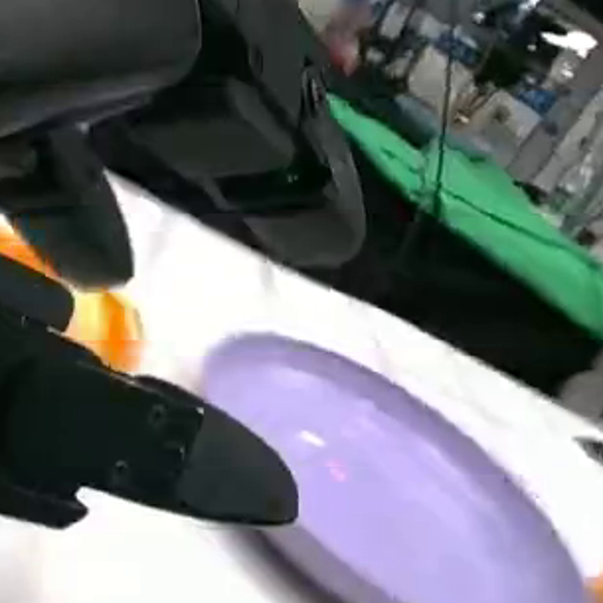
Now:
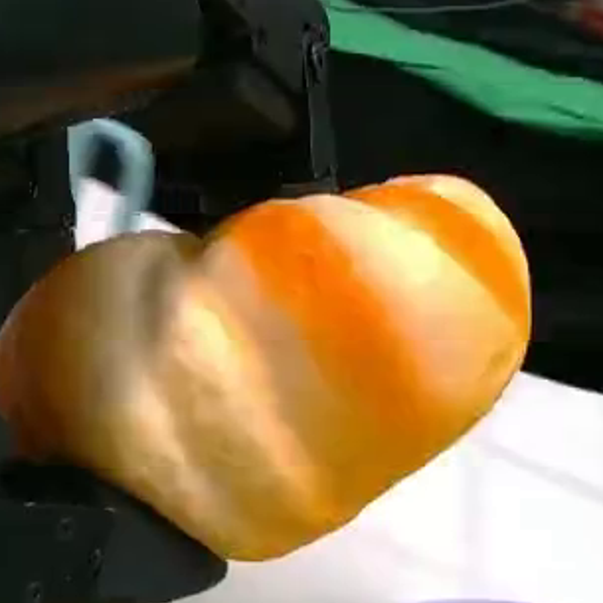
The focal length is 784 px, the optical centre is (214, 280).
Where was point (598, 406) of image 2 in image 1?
[333, 301]
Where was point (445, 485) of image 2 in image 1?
[254, 318]
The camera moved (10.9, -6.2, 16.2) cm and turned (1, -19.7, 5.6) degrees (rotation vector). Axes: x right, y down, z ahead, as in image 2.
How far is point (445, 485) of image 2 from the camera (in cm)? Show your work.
Same point in image 1: (254, 318)
Lens distortion: small
Corrected for the turn = (254, 318) rotated by (-1, 19.7, -5.6) degrees = (545, 317)
Disparity in y = 317 - 485 = -168 px
Pixels from centre = 317 - 280 = 37 px
Depth = (focal length * move down - pixels from centre * move ahead) / disparity = (784 * (-6.2) - 37 * 16.2) / (-168) = (-4860.8 - 599.4) / (-168) = -5460.2 / (-168) = 32.5 cm
